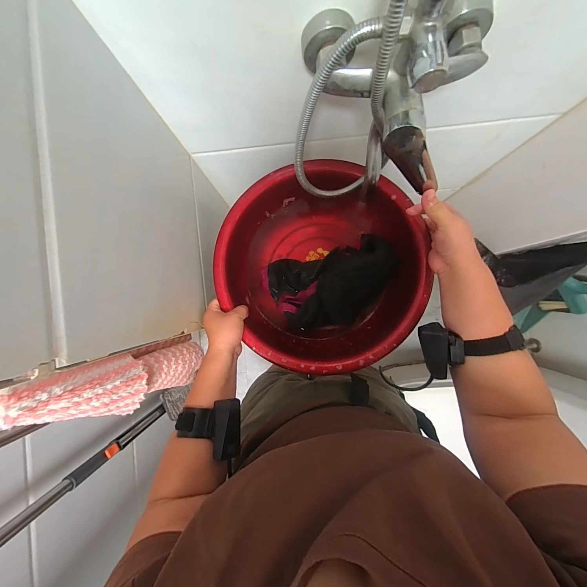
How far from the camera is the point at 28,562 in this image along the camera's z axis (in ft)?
1.545

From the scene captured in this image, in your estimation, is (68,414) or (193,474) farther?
(193,474)

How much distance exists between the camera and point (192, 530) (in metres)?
0.200

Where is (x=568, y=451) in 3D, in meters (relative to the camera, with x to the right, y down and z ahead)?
(0.257, 0.147, 0.247)

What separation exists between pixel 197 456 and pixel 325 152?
22.19 inches

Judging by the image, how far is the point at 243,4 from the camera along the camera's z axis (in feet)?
0.872

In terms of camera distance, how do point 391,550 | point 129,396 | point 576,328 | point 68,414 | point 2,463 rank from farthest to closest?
point 576,328 → point 2,463 → point 129,396 → point 68,414 → point 391,550

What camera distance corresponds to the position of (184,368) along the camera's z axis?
1.335ft

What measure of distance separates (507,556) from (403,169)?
348 mm

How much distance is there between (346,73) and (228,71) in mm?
161

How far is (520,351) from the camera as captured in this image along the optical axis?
30.9cm

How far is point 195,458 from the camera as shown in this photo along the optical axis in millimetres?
332

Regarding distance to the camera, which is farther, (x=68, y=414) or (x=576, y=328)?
(x=576, y=328)

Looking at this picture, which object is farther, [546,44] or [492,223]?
[492,223]

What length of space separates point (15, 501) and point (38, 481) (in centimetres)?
6.0

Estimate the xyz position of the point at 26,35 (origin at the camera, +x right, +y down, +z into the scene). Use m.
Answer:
(-0.200, -0.192, 0.198)

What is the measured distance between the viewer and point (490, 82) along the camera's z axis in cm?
41.5

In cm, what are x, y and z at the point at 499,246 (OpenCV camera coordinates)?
(52.3, -12.0, 67.3)

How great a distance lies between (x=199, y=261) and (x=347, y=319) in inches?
11.57

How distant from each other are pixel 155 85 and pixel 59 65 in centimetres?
15.0

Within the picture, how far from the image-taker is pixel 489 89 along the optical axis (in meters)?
0.424

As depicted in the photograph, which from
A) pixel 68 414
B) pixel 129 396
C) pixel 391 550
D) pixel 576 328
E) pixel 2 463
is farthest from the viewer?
pixel 576 328

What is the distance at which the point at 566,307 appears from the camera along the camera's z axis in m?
0.868
